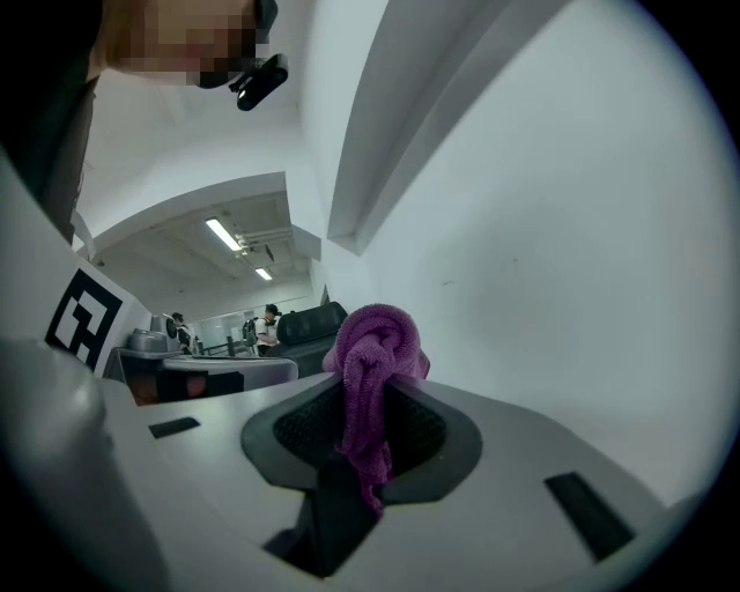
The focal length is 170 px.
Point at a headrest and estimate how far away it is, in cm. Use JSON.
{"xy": [298, 327], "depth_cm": 84.4}
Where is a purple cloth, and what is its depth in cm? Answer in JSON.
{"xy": [376, 346], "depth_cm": 9.5}
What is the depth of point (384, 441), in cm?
8.8
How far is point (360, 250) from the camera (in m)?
0.996
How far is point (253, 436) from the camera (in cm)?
4.0
